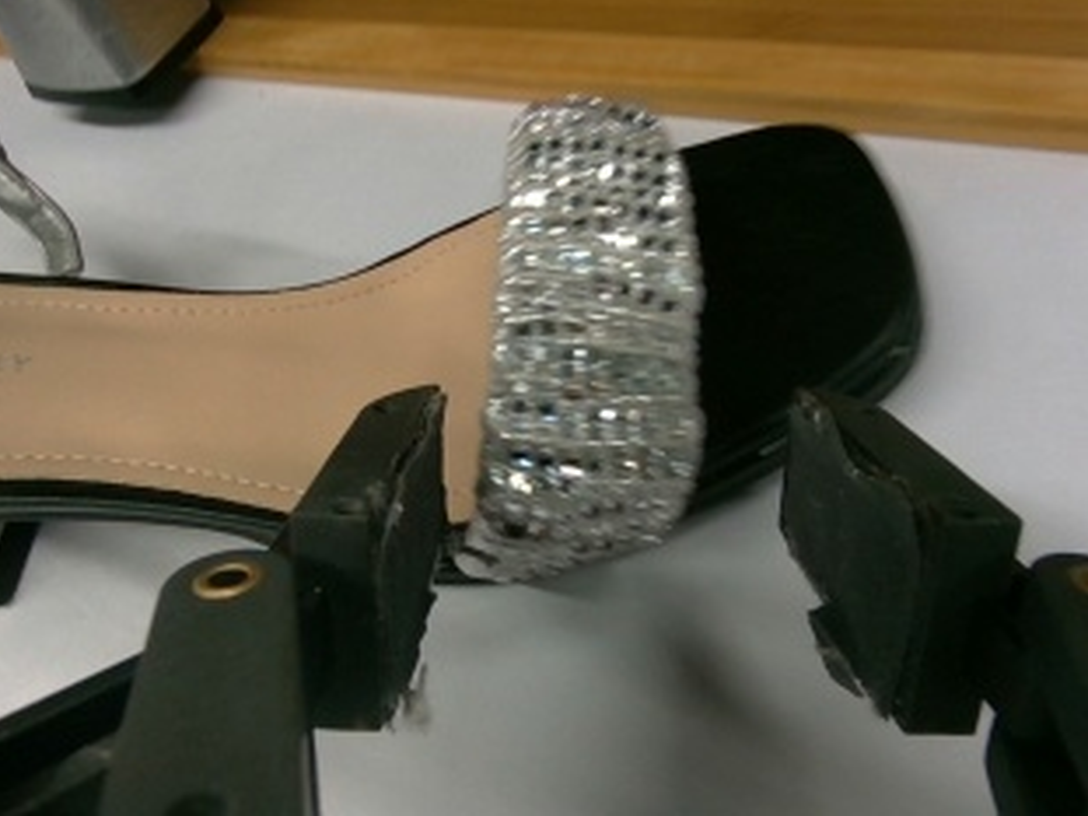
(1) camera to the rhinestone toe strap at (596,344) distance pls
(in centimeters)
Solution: 11 cm
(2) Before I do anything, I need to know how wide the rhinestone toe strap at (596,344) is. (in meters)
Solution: 0.03 m
